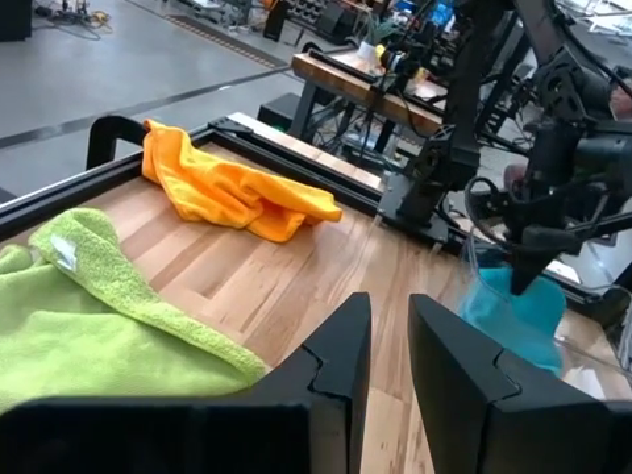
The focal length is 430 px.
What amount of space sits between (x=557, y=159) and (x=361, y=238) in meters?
0.29

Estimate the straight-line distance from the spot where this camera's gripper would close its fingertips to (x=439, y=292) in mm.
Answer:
495

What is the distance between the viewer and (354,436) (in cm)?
6.8

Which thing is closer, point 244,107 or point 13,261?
point 13,261

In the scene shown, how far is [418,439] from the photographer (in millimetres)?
374

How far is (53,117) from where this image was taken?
7.675 feet

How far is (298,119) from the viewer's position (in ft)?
6.16

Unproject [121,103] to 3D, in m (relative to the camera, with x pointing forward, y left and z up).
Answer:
(2.761, 1.194, 0.829)

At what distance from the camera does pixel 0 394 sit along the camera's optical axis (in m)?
0.27

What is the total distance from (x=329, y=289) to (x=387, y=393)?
0.14 metres

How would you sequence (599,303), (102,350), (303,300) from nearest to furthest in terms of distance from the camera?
(102,350) → (303,300) → (599,303)

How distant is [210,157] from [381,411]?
0.41m

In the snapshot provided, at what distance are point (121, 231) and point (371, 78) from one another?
145.2 centimetres

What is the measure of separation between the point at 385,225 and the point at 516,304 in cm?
26.4

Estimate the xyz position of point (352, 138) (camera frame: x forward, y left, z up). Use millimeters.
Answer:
(2825, -246, 650)

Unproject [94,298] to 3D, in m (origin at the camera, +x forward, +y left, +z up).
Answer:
(0.364, 0.180, -0.050)

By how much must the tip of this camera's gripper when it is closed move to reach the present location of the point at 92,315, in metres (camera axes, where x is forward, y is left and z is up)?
(0.239, 0.193, -0.041)

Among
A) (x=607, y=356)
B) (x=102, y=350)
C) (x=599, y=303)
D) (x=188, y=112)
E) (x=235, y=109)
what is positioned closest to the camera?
(x=102, y=350)

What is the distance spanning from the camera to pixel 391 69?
1570mm

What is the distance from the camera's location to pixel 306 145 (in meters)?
0.85

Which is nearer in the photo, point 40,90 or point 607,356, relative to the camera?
point 607,356

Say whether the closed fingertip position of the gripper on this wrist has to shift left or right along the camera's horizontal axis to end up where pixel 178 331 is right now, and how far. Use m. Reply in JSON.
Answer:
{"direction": "left", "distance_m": 0.129}

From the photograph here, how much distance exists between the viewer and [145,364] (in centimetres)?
32.4

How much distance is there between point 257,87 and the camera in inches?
155.07

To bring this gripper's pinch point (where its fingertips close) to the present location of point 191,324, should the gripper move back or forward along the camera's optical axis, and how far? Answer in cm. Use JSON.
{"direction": "forward", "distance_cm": 24.8}

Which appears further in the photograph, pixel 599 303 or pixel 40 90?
pixel 40 90
